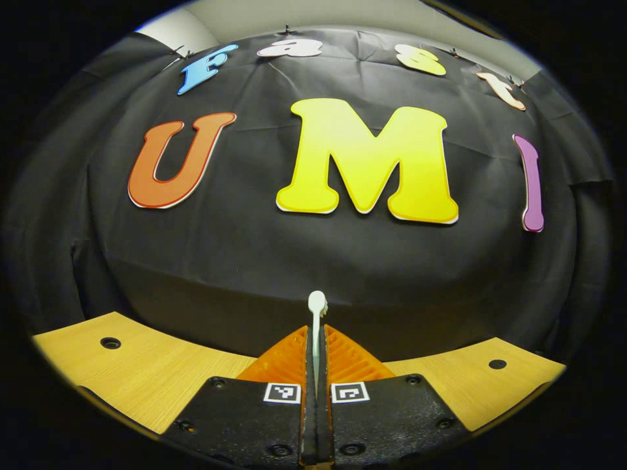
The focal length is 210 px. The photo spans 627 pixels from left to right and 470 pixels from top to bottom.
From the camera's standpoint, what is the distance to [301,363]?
0.287 feet

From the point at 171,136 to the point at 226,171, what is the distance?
0.794 ft

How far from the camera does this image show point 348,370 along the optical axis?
0.078m

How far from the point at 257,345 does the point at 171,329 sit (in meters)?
0.191

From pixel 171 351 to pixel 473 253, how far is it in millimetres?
602

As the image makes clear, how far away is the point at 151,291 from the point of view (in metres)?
0.295

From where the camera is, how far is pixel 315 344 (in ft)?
0.359

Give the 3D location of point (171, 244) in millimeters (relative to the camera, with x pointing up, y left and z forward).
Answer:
(-19, 257, 309)

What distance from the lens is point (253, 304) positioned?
0.292 metres

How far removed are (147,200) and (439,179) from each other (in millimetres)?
587

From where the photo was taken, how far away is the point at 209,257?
0.306 meters

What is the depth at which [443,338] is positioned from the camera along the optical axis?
29.1 cm

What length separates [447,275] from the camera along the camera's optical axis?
11.57 inches

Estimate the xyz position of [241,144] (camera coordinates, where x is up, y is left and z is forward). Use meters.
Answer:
(0.203, 0.144, 0.355)

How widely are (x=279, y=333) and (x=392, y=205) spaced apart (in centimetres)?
29.7

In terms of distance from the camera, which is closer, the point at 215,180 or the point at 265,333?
the point at 265,333

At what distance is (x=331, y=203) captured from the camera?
12.62 inches

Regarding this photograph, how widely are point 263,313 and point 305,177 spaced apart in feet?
0.843

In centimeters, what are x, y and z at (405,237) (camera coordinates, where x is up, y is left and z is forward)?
(-0.4, -14.7, 30.6)

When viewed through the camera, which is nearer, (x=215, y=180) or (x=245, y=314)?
(x=245, y=314)
